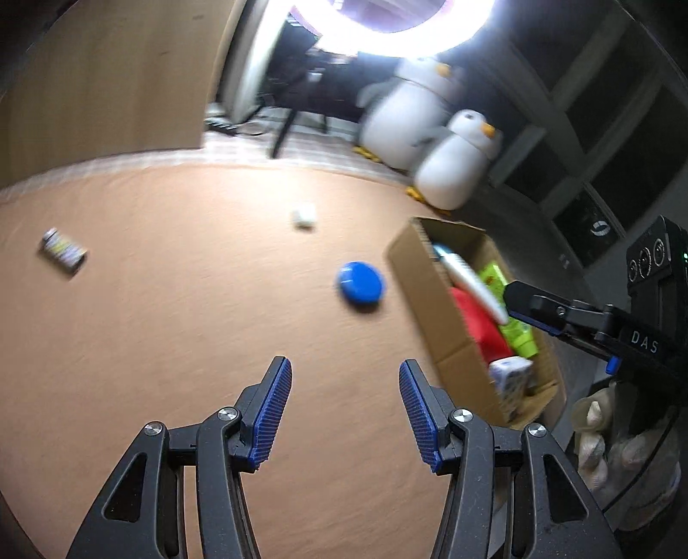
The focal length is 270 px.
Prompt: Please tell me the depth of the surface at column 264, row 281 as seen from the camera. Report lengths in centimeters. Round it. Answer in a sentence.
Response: The surface at column 264, row 281 has a depth from the camera of 24 centimeters.

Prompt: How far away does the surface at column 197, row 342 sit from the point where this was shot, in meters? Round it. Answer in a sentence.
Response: Along the camera's viewing axis, the surface at column 197, row 342 is 0.19 meters out.

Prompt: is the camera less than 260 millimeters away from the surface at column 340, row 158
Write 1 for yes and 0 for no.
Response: 0

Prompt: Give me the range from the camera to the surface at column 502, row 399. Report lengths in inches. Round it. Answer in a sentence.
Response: In camera coordinates, the surface at column 502, row 399 has a depth of 8 inches.

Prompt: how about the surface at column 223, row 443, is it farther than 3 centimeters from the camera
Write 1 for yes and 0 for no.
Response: 1

